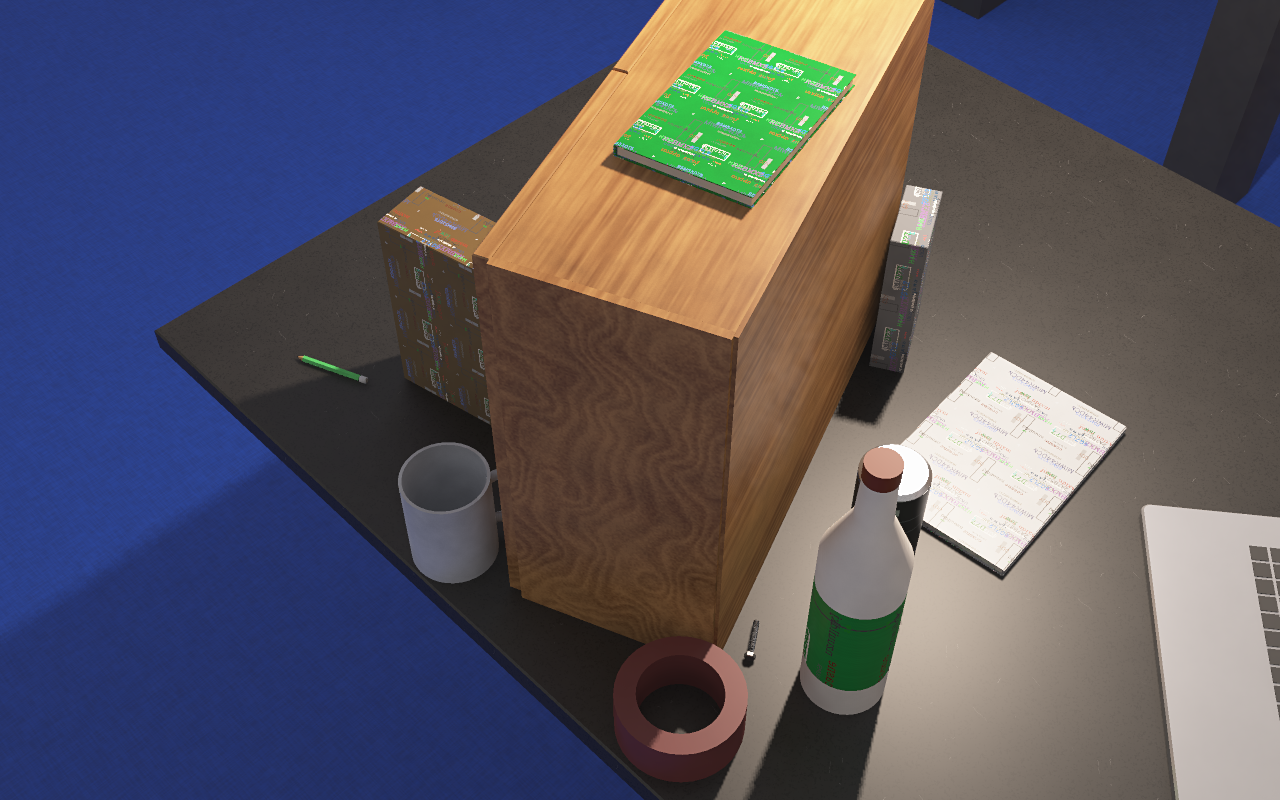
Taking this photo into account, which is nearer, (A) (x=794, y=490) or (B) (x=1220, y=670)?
(B) (x=1220, y=670)

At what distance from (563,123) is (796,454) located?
652 mm

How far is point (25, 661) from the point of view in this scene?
239.3 centimetres

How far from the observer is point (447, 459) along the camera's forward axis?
1371mm

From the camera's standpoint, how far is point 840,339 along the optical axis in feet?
4.65

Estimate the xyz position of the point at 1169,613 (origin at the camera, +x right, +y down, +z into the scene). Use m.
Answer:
(0.482, 0.194, 1.345)

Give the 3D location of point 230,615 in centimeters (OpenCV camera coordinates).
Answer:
(-68.0, 35.8, 245.2)

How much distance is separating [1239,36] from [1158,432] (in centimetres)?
154.2

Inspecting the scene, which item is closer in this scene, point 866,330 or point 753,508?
point 753,508

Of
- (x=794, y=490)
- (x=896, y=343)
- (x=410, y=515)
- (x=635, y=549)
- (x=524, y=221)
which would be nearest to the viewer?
(x=524, y=221)

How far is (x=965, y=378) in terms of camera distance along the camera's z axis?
5.057 feet

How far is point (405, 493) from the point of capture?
1.35 meters

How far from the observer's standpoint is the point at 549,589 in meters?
1.34

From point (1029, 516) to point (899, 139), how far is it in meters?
0.38

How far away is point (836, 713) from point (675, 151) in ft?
1.68

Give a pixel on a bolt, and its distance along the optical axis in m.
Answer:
(752, 642), 1.330 m

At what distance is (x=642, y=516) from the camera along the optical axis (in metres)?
1.20

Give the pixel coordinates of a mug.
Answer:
[452, 533]

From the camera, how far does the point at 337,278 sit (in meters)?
1.66
